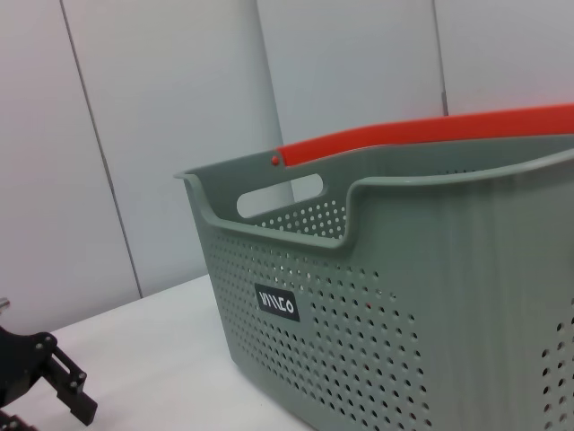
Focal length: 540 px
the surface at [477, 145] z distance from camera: 500 mm
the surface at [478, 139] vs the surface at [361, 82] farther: The surface at [361, 82]
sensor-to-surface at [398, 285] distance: 274 mm
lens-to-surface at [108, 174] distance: 799 mm
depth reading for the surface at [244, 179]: 551 mm
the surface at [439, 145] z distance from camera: 539 mm
